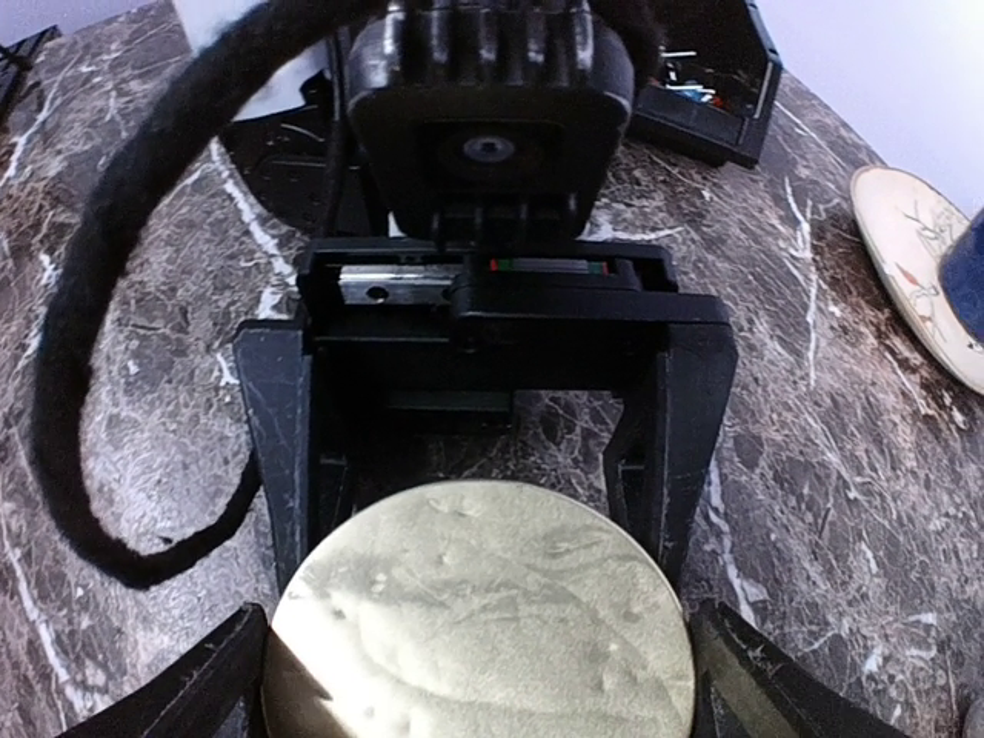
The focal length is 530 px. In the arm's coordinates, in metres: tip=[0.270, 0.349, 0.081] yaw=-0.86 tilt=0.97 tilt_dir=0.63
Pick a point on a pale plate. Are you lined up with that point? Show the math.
Pale plate: at (910, 223)
Spot straight below the gripper: (478, 637)
Offset right in the image: about 0.329 m
Offset up in the image: about 0.234 m
Image right, in the arm's axes = (cos(yaw), sin(yaw)) = (cos(-0.86), sin(-0.86)) = (0.652, -0.758)
Image up, in the arm's axes = (-sin(yaw), cos(yaw)) = (0.758, 0.652)
Move = offset right * image right + offset up * image up = 0.329 * (0.652, -0.758) + 0.234 * (0.758, 0.652) = (0.392, -0.097) m
Goal = tip + move = (0.270, 0.349) + (0.392, -0.097) = (0.662, 0.252) m
Distance to move = sqrt(0.392^2 + (-0.097)^2) = 0.404 m
Lined up (within 0.02 m)? 0.404 >= 0.02, so no
